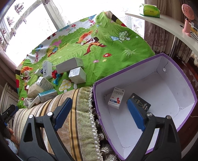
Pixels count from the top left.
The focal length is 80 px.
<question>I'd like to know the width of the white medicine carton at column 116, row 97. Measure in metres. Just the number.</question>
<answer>0.041</answer>
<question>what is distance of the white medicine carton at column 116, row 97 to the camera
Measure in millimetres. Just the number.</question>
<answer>251</answer>
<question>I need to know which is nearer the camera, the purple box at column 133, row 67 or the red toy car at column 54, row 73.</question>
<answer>purple box</answer>
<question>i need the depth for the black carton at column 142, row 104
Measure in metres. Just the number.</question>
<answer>0.214</answer>
